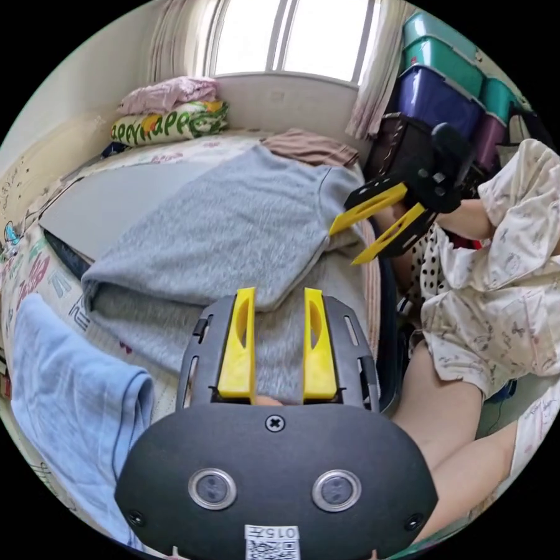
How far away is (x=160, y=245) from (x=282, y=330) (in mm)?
218

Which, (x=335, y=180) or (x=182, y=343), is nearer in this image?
(x=182, y=343)

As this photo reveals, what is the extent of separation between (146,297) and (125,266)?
0.180 ft

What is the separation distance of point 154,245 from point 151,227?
51 mm

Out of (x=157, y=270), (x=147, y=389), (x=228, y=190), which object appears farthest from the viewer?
(x=228, y=190)

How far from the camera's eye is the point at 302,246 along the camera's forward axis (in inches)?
9.47

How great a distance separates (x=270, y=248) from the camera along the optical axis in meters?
0.248

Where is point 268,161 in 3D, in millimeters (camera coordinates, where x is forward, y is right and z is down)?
(471, -35, -368)

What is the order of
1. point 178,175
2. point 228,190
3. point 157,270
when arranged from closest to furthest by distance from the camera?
point 157,270
point 228,190
point 178,175

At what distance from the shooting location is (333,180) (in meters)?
0.351

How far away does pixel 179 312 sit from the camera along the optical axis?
0.199 meters

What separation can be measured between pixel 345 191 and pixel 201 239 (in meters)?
0.308

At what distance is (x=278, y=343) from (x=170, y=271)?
168mm

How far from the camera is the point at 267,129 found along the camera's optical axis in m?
1.278

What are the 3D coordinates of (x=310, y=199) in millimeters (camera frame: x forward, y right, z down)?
(318, 59, -156)

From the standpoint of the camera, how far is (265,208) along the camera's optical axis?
11.82 inches

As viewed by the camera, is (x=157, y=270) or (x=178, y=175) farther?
(x=178, y=175)

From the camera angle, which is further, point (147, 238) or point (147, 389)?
point (147, 238)

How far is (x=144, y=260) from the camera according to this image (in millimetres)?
201

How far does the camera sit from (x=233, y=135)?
1.083 metres

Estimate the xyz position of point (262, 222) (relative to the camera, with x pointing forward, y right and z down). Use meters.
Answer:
(0.280, -0.029, -0.096)

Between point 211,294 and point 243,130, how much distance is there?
5.996 feet

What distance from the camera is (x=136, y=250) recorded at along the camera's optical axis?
0.694 feet
